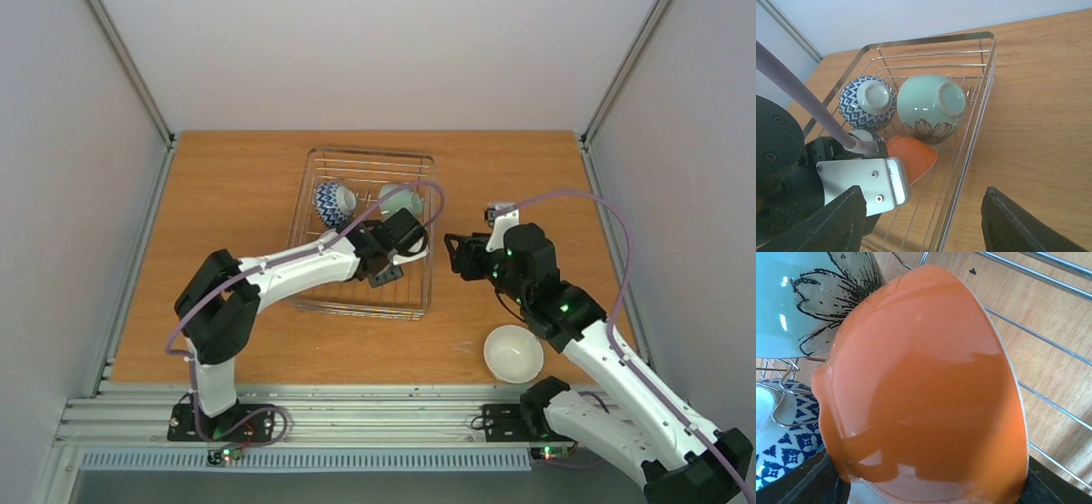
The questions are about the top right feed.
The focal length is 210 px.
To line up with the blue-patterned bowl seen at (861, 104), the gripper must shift left.
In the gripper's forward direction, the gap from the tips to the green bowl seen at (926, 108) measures 203 mm.
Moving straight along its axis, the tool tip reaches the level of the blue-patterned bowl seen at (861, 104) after 279 mm.
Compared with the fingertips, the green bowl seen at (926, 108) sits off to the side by 4 mm right.
